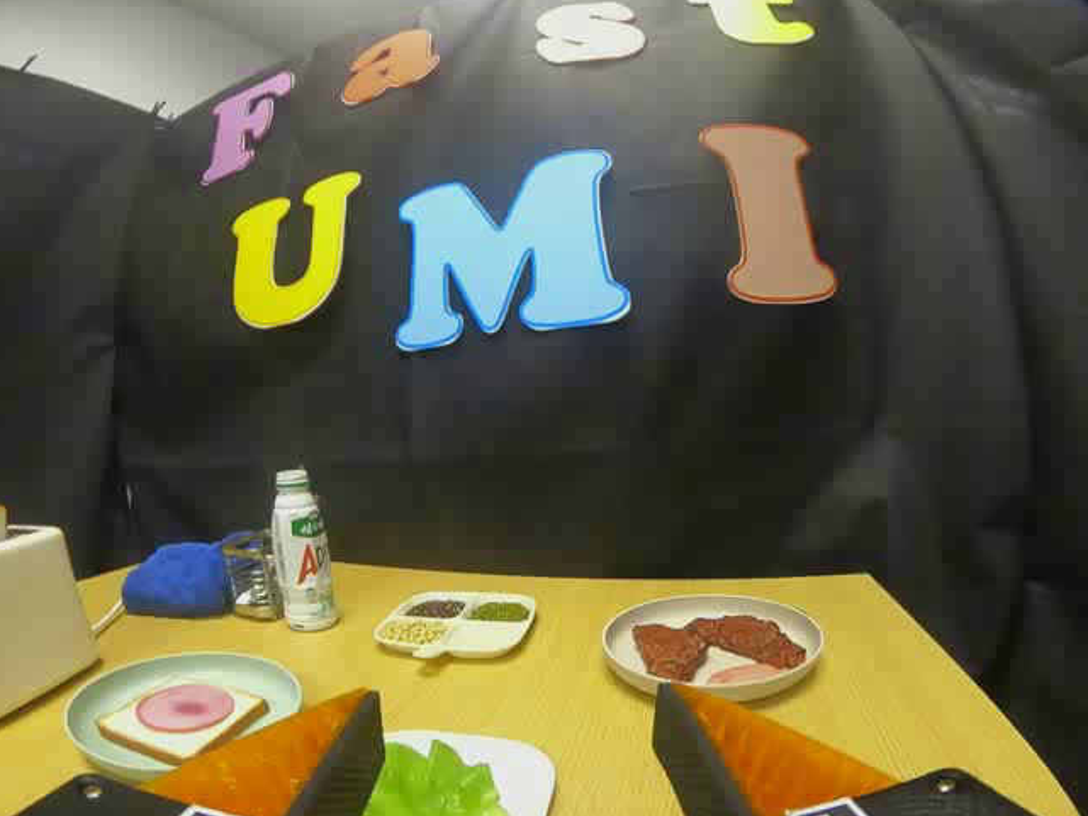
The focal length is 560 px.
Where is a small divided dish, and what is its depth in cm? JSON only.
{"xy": [455, 626], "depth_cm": 56.0}
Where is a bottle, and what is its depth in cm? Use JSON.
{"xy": [301, 553], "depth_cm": 57.3}
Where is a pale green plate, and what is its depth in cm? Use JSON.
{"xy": [97, 698], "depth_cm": 31.1}
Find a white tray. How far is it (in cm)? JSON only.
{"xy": [518, 781], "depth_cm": 30.3}
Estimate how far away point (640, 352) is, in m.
0.679
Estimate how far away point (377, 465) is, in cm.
82.9
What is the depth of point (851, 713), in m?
0.332
